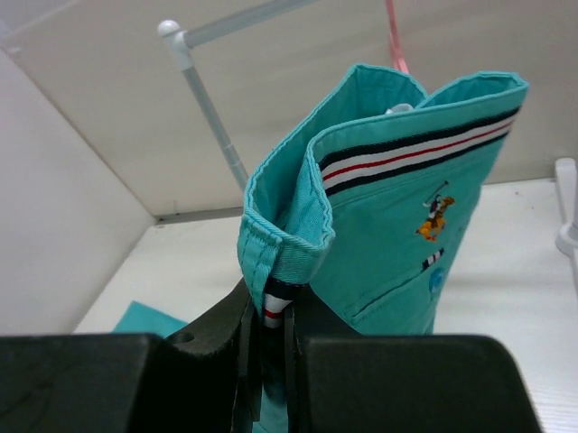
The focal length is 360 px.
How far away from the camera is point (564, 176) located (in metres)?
0.61

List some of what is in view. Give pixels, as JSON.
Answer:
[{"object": "raised striped waistband", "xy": [415, 153]}]

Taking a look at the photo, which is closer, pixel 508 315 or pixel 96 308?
pixel 508 315

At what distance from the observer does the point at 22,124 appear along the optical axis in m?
0.84

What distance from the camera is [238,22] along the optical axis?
0.44 meters

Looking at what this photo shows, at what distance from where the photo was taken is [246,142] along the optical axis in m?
0.83

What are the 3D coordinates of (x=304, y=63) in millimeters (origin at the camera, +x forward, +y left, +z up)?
(665, -26, 291)

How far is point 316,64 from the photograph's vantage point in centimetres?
66.0

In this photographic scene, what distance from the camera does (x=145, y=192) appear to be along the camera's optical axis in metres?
1.07

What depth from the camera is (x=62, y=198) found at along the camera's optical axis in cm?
90.6

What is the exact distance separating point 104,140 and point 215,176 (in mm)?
323

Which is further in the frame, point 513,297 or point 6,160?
point 6,160

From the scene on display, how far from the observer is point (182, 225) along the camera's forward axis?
1.04m

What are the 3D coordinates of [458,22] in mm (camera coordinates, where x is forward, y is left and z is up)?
(552, -262, 308)

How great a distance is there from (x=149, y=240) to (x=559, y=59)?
40.51 inches

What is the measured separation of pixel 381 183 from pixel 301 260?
7.6cm

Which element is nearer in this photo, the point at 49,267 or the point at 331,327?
the point at 331,327

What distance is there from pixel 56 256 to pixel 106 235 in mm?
143
